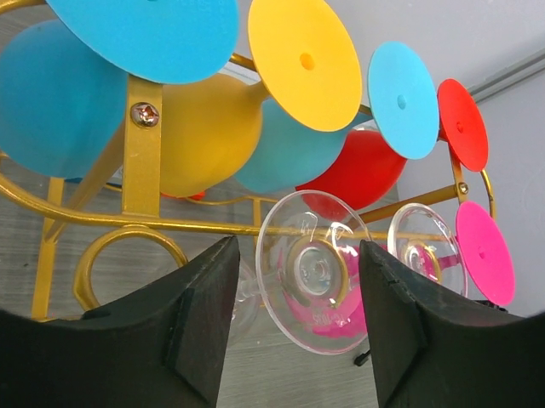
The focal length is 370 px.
In camera coordinates, pixel <59, 212> has a depth of 111 millimeters.
The camera depth at pixel <259, 63> is 159 millimeters.
Depth-wise, of pixel <507, 137> and pixel <146, 48>, the nearer is pixel <146, 48>.
Pixel <266, 64> is at a depth of 162 millimeters.
Measured point to point, pixel <266, 64> and pixel <59, 212> are 101 millimeters apart.
